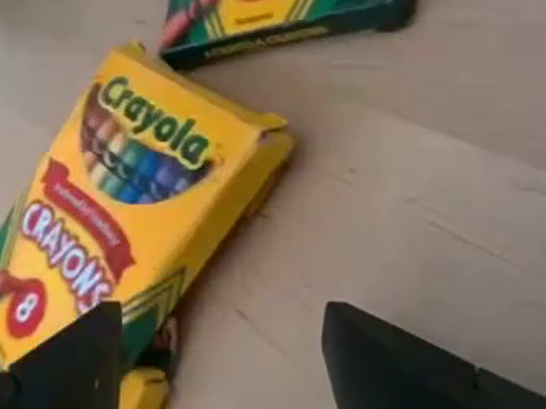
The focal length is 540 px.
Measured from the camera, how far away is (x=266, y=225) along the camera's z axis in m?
0.138

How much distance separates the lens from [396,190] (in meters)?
0.124

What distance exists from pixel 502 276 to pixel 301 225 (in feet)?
0.146

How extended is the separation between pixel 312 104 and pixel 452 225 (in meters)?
0.047

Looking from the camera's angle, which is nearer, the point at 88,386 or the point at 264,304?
the point at 88,386

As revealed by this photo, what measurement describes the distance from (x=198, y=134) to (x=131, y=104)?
0.029 meters

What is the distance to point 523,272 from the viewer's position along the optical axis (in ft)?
0.354

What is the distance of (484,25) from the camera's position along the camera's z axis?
0.410 feet

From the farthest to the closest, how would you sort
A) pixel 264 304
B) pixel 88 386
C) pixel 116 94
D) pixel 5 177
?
pixel 5 177 > pixel 116 94 > pixel 264 304 > pixel 88 386

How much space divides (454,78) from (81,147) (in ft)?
0.336

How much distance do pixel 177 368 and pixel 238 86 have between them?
0.081m

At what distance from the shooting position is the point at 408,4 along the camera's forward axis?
0.131 meters

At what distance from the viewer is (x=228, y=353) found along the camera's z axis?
133 mm

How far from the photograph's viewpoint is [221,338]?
13.5 centimetres

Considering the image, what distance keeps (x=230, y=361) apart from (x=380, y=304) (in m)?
0.040

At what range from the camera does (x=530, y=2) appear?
0.121m

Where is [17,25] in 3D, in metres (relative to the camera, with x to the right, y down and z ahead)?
(-0.116, -0.082, 0.233)

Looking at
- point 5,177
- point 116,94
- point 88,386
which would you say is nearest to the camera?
point 88,386

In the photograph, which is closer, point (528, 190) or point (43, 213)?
point (528, 190)

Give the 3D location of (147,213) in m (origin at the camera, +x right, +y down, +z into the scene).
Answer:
(-0.033, 0.002, 0.136)

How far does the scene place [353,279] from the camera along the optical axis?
123mm

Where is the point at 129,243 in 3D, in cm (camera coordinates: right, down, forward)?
(-3.8, 1.0, 13.6)
